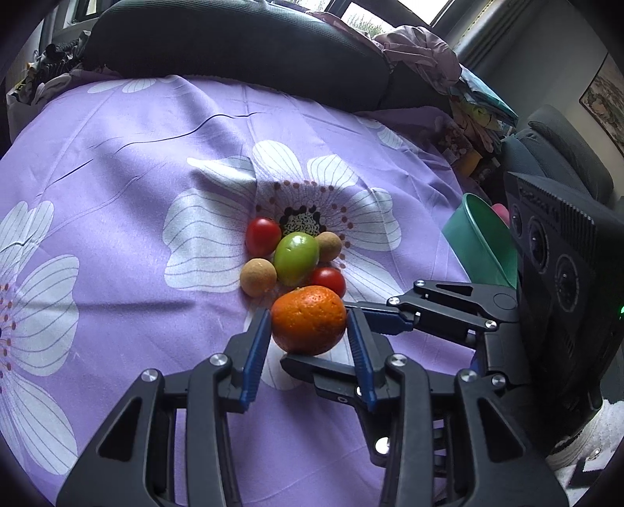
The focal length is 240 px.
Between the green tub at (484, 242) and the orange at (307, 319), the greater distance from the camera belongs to the green tub.
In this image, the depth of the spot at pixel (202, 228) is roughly 0.147 meters.
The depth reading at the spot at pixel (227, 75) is 0.362 meters.
